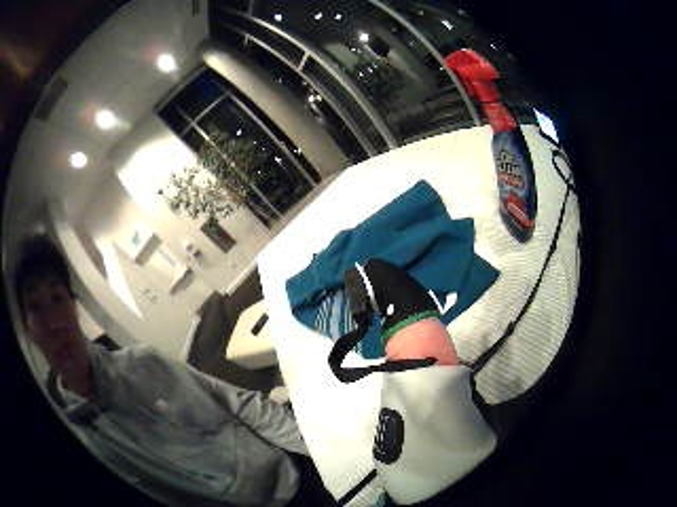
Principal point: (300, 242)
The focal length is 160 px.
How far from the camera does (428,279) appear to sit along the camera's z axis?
187mm

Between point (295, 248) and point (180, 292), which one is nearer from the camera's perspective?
point (295, 248)

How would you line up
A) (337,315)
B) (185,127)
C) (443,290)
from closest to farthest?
(443,290) → (337,315) → (185,127)

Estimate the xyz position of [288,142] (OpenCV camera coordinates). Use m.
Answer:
(-0.238, -2.063, 3.041)

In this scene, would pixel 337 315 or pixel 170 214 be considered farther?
pixel 170 214

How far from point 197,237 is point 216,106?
8.957ft

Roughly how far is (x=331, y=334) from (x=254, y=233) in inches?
121.86

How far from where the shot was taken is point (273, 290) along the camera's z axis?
51.1 centimetres

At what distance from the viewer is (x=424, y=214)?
0.838ft

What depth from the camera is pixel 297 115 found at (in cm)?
221.0

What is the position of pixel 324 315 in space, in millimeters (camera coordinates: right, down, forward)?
(42, 126, 265)

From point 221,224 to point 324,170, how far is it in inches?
82.90

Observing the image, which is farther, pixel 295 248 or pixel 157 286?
pixel 157 286

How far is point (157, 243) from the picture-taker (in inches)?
101.85

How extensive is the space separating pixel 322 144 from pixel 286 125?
2.167 feet

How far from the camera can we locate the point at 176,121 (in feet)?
7.51

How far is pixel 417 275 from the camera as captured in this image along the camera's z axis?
203 millimetres

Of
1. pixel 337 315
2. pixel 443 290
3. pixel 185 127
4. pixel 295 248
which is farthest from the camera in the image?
pixel 185 127

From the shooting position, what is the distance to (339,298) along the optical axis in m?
0.28

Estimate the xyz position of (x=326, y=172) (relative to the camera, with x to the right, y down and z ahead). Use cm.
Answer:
(44.2, -118.0, 259.3)

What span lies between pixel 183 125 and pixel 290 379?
13.490 feet

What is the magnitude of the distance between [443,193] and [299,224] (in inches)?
26.29

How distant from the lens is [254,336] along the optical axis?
0.91 meters
